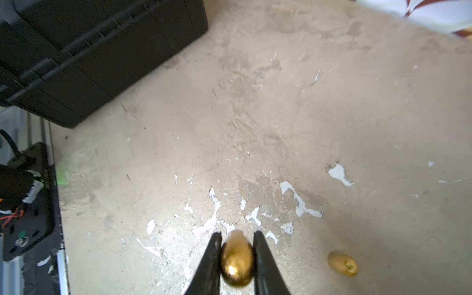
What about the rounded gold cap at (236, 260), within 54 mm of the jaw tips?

Yes.

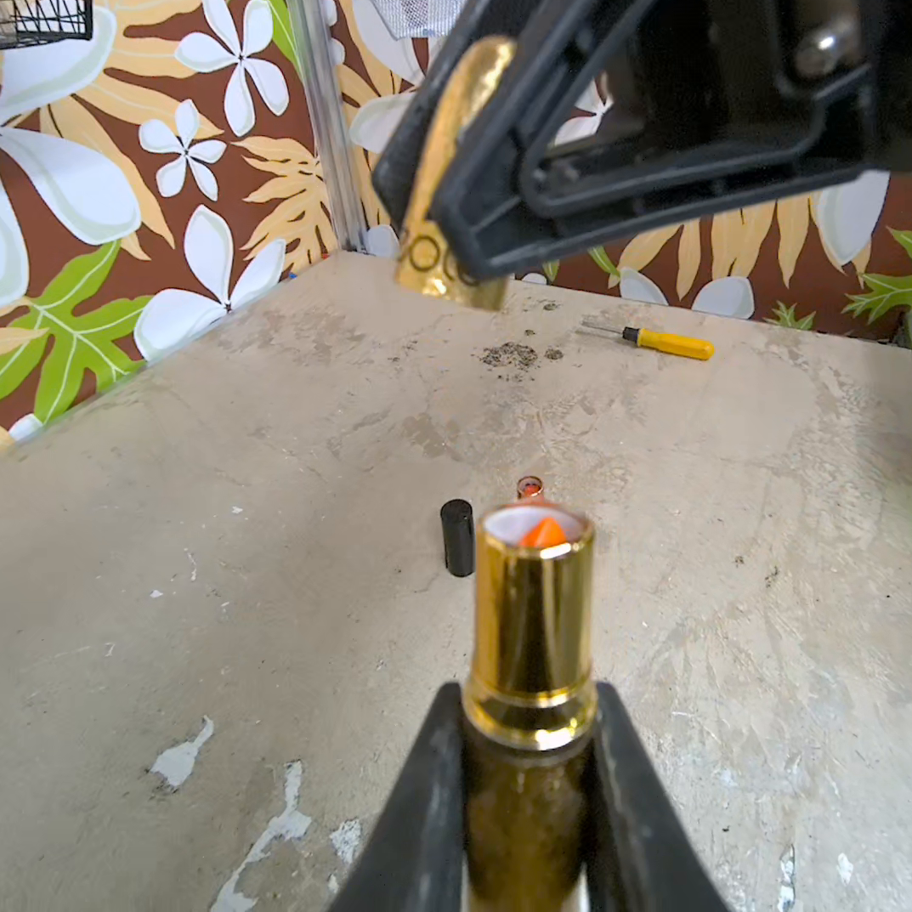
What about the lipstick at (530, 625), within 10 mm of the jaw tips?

No.

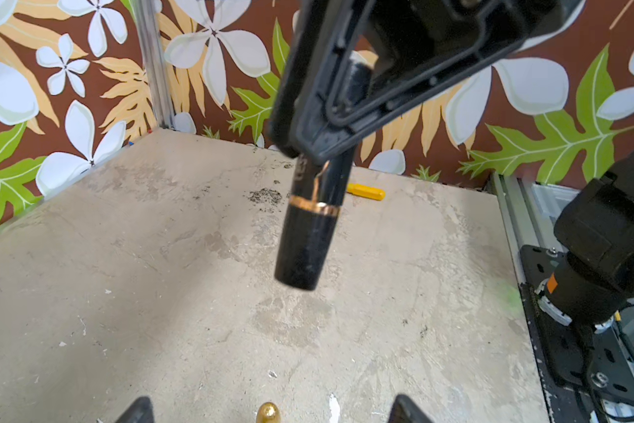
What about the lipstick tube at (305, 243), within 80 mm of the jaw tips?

Yes.

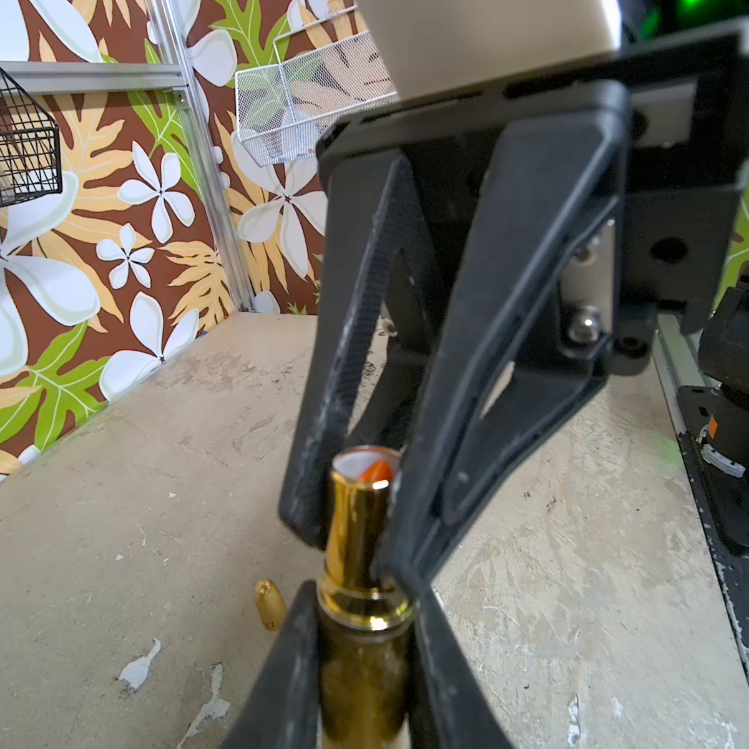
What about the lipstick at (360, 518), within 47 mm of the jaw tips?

Yes.

